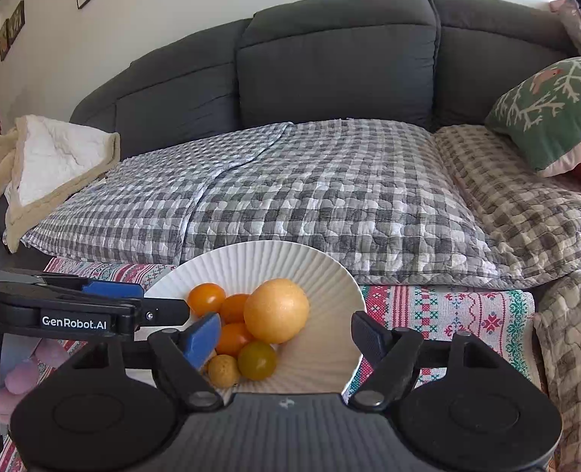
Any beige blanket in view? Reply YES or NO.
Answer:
YES
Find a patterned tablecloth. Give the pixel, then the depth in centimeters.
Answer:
column 439, row 307, 19.0 centimetres
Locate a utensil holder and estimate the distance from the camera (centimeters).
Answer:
not found
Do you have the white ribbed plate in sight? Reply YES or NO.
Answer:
YES
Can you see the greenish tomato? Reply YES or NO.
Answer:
YES
